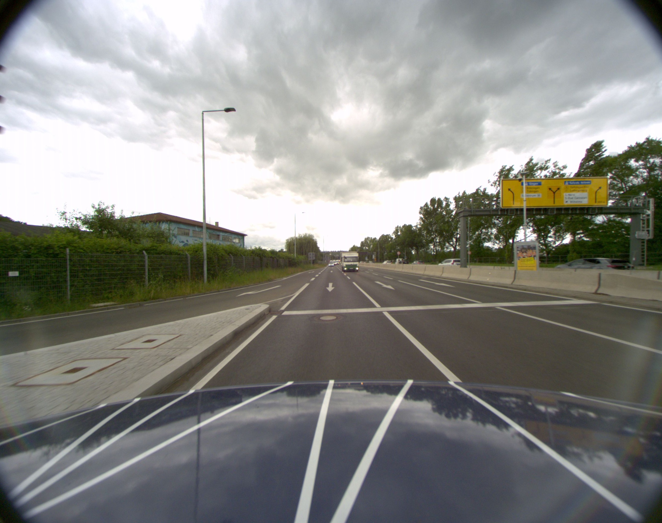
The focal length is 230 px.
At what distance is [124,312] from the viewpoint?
373 inches

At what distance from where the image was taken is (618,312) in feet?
22.1

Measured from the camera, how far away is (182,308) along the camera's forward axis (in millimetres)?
9531

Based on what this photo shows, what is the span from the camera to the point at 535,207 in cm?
1992

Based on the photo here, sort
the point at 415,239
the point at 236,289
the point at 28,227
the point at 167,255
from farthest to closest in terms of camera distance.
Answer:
the point at 415,239, the point at 28,227, the point at 236,289, the point at 167,255

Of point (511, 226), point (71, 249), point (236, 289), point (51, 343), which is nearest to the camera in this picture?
point (51, 343)

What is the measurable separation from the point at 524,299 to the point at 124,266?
18.2 metres

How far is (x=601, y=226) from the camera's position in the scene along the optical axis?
30.1 m

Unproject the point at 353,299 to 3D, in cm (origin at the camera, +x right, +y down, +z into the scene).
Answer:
(104, 180, 1165)

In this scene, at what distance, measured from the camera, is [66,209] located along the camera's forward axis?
13770 millimetres

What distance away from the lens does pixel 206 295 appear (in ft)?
41.9

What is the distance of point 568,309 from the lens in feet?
25.3

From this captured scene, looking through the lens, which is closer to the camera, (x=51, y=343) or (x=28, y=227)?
(x=51, y=343)

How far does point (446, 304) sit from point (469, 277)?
7.17 meters

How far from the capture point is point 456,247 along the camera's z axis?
63.0 metres

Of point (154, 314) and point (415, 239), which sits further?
point (415, 239)

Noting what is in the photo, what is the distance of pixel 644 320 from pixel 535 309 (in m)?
2.22

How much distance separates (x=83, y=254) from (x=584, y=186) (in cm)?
3438

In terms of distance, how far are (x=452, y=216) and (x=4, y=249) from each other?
214 ft

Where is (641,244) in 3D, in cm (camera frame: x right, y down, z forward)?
(3317, -207, 2495)

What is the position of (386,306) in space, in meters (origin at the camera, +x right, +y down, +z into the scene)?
(2.28, 1.76, 9.71)

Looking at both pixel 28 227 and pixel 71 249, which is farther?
pixel 28 227

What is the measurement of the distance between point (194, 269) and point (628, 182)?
42.1 metres
